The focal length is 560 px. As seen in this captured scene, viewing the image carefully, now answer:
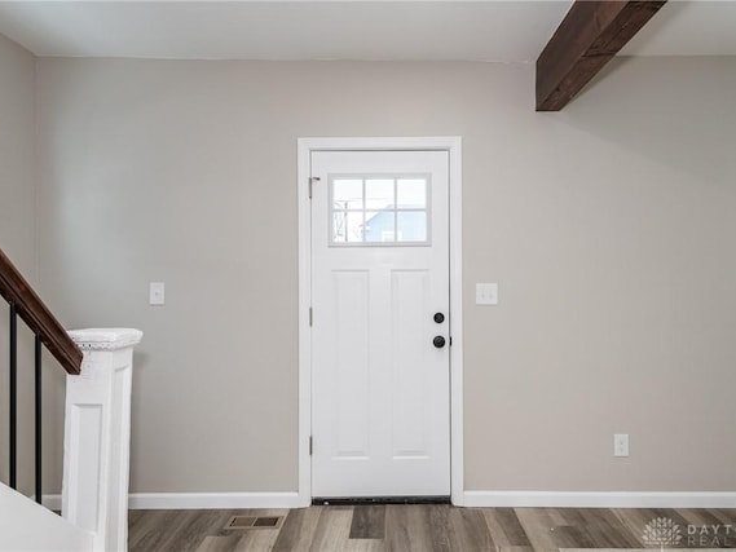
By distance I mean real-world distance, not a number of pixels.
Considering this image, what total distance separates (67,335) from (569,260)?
243 centimetres

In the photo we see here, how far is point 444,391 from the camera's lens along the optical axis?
10.1 ft

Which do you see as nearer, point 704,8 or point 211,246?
point 704,8

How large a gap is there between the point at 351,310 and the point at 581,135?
1.59 meters

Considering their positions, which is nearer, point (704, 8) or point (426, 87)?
point (704, 8)

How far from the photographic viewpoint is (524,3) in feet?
8.02

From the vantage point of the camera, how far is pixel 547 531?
2.71 metres

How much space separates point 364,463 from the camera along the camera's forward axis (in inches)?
122

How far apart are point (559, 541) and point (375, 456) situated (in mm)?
1011

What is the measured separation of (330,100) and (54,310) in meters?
1.90

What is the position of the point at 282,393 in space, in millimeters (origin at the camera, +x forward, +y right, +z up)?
(3070, -467, -645)

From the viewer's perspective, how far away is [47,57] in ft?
10.1

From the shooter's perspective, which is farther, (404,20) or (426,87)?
(426,87)

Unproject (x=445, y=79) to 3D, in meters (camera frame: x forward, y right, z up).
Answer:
(3.07, 0.43, 1.08)

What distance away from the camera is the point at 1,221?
285 centimetres

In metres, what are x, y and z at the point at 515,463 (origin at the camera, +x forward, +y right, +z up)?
(3.04, 0.80, -1.02)

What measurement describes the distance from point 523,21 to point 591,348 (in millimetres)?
1717

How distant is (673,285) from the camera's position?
3.04m

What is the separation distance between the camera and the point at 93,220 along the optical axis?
308 cm

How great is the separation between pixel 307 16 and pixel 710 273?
249 cm

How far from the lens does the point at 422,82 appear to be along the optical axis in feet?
10.1
